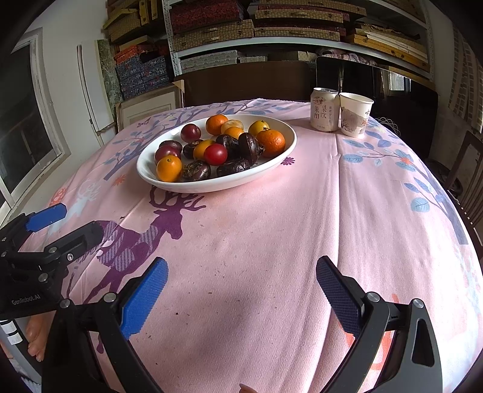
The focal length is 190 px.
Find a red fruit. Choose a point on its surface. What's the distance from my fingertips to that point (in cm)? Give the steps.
Where the fingertips would meet: pixel (244, 257), depth ~ 12.9 cm
Red fruit: pixel (215, 154), depth ~ 22.4 cm
Forward = object depth - fingertip depth = 22.4 - 12.9 = 9.5 cm
Right of the fingertips ~ -3.5 cm
Down from the fingertips ~ -10.0 cm
Distance = sqrt(forward**2 + right**2 + down**2) = sqrt(9.5**2 + (-3.5)**2 + (-10.0)**2) = 14.2 cm
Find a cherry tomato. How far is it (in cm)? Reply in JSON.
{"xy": [165, 150], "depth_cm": 24.9}
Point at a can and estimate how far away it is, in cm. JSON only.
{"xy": [324, 100], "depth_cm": 30.1}
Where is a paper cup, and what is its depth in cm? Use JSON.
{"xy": [356, 107], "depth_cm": 26.8}
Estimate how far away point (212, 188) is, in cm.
20.3
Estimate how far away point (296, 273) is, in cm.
14.5
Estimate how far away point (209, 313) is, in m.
0.13
